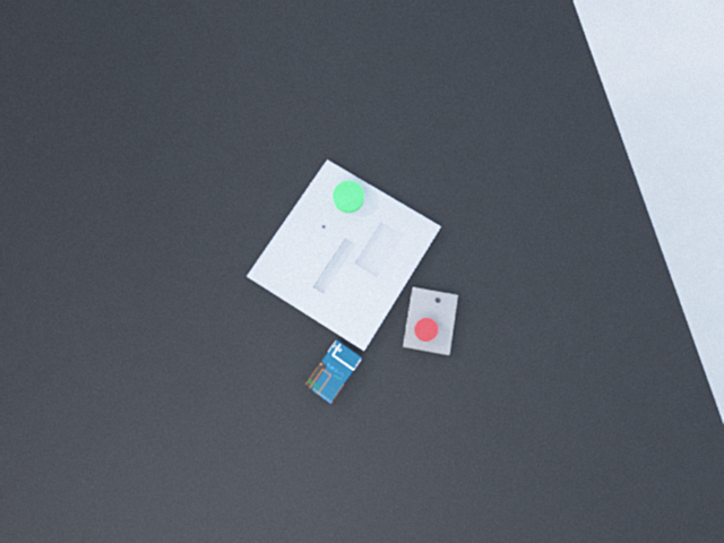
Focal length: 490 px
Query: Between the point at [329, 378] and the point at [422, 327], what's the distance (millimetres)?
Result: 118
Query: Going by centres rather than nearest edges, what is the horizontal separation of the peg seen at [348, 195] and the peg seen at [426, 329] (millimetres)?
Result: 182
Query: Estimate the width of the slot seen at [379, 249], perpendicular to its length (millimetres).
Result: 31
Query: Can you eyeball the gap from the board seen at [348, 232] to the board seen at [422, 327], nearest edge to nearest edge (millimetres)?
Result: 10
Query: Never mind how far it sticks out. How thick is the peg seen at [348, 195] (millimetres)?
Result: 38
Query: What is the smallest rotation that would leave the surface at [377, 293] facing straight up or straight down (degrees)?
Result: 0
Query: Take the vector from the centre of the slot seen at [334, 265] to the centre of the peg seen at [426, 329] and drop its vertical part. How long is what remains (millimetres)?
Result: 129
